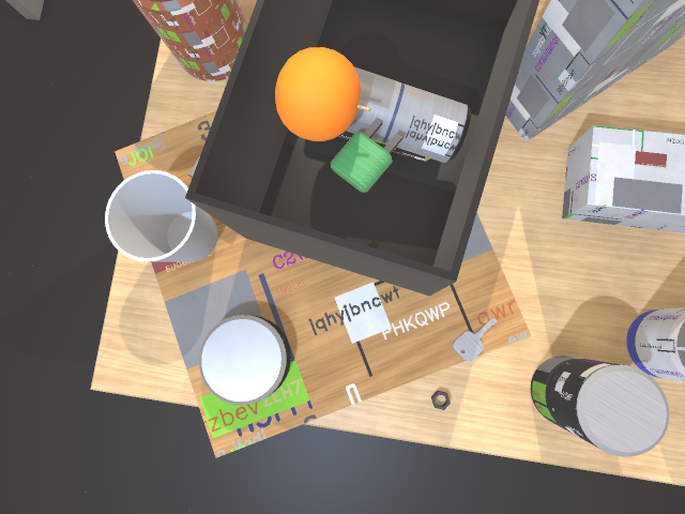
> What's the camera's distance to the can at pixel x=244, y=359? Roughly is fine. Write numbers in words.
forty-eight centimetres
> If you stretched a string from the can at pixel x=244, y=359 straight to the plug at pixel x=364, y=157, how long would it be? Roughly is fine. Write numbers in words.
twenty-two centimetres
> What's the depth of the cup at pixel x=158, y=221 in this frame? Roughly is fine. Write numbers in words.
fifty-one centimetres
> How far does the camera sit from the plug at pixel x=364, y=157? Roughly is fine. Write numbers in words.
forty-one centimetres
